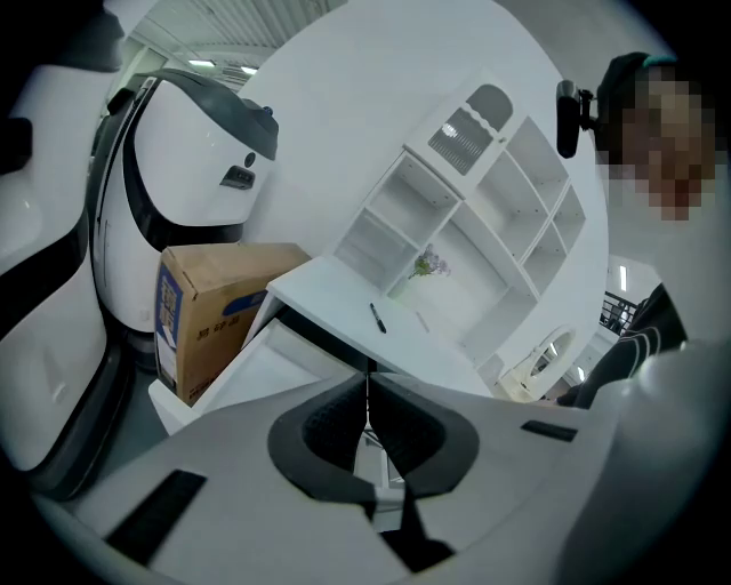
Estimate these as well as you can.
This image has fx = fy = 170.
Question: between the spot at pixel [400, 222] and the spot at pixel [432, 152] which is further from camera
Answer: The spot at pixel [400, 222]

Question: What's the 3D distance the spot at pixel [497, 154] to the spot at pixel [400, 222]?
Answer: 53.7 centimeters

Question: Let me check the distance from the spot at pixel [432, 152] to the spot at pixel [449, 426].
Answer: 74.6 centimeters

Question: In this picture, how far from the camera is the spot at pixel [226, 265]?
Answer: 35.6 centimeters

Question: In this picture, how far from the camera is the spot at pixel [213, 216]?
Answer: 44.0 centimeters

Question: Quick one: how much further out is the spot at pixel [497, 154] than the spot at pixel [449, 426]?
Answer: 43.7 centimeters

